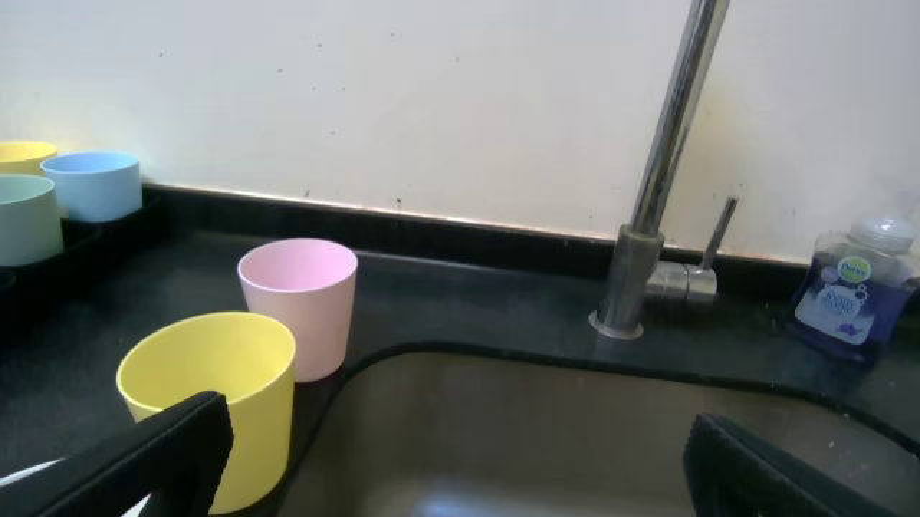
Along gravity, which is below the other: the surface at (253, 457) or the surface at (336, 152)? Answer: the surface at (253, 457)
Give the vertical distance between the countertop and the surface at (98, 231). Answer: 4.0 cm
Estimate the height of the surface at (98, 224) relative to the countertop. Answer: 4.2 cm
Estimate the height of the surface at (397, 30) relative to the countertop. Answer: 23.6 cm
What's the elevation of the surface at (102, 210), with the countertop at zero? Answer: 5.4 cm
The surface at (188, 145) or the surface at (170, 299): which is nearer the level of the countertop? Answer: the surface at (170, 299)
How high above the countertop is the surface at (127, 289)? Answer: 0.0 cm
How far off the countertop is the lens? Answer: 24.2 cm
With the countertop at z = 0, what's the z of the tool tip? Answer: 16.8 cm
